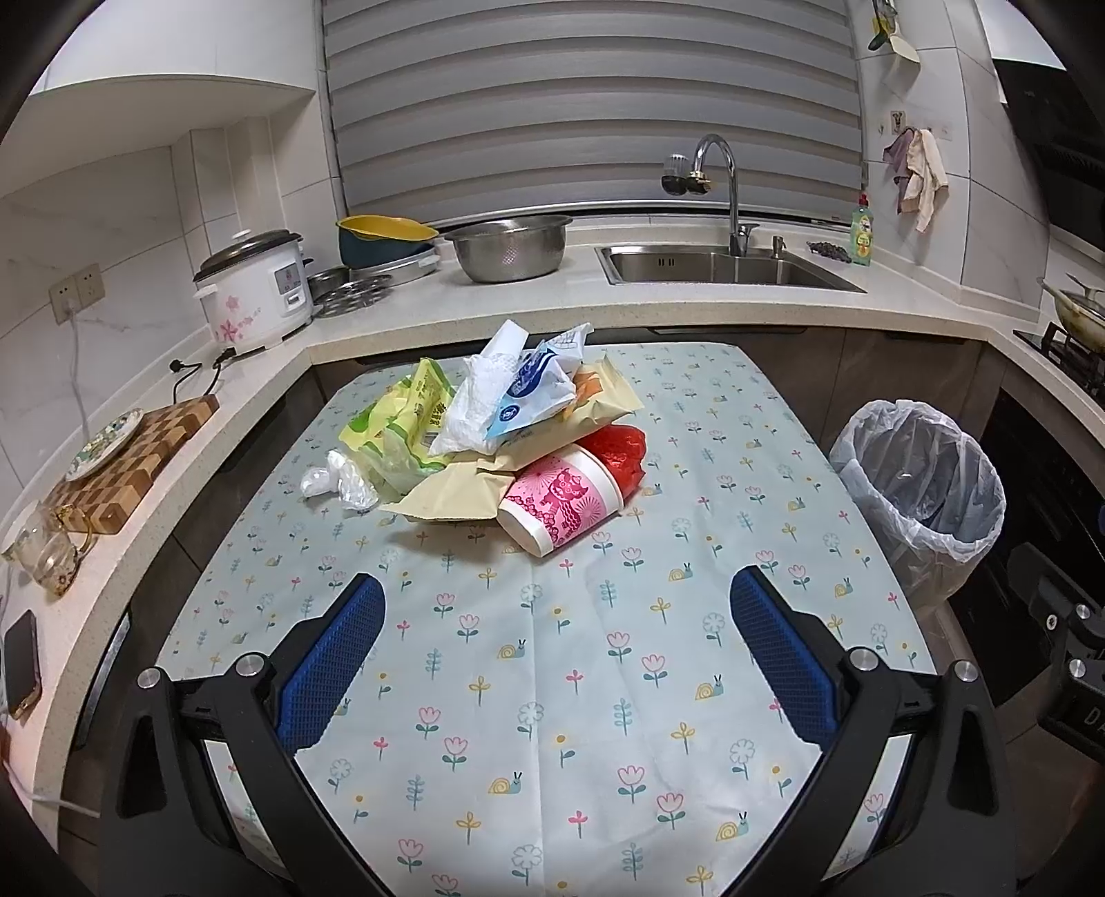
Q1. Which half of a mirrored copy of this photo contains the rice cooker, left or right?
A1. right

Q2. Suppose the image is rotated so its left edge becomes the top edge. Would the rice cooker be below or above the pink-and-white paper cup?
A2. above

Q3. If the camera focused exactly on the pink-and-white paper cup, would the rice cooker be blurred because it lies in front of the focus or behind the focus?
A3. behind the focus

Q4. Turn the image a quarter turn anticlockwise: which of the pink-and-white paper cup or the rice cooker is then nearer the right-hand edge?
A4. the pink-and-white paper cup

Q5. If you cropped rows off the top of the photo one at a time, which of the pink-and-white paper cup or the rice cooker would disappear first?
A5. the rice cooker

